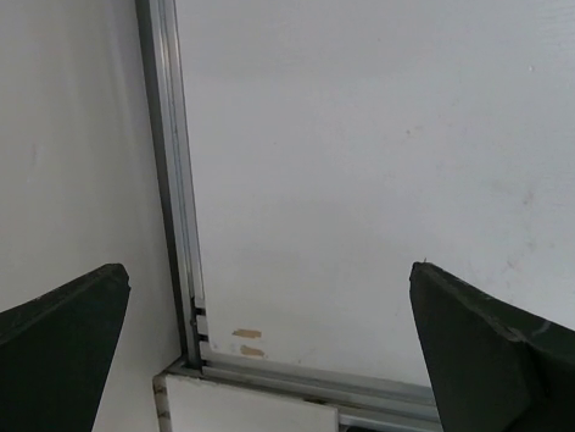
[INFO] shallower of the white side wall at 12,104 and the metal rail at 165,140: the white side wall
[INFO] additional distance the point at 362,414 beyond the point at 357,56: 6cm
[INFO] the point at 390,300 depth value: 40cm
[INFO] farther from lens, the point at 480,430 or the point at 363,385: the point at 363,385
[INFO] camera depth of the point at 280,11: 38cm
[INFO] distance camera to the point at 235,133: 42cm
